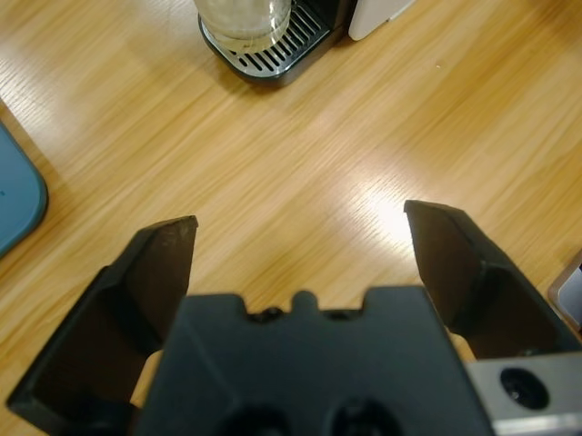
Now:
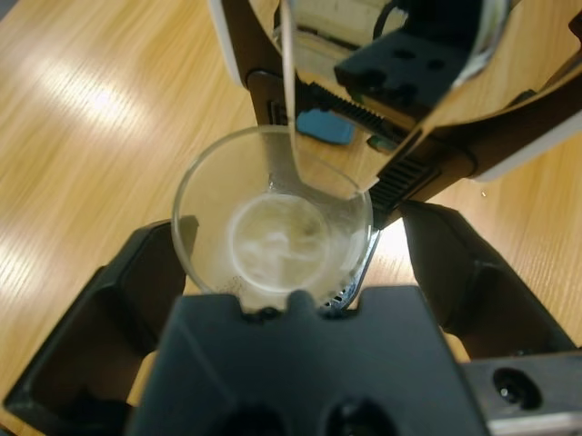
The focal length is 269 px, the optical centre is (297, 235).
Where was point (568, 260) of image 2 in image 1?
[480, 147]
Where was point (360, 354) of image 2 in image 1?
on the gripper
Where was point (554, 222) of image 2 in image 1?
[484, 113]
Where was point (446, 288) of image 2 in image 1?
on the gripper
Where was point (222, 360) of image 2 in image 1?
on the gripper
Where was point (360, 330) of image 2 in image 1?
on the gripper
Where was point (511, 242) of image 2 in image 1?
[439, 111]
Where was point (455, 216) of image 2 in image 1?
on the gripper
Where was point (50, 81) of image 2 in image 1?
out of view
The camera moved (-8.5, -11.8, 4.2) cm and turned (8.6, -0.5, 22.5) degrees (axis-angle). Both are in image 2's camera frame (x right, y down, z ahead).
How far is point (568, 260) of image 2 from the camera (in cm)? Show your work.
Same point in image 1: (480, 147)
Lens distortion: too large to triangulate
Estimated depth ≈ 20.7 cm
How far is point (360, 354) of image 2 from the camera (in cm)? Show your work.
Same point in image 1: it moves with the camera, so can't triangulate
Estimated depth ≈ 4.5 cm
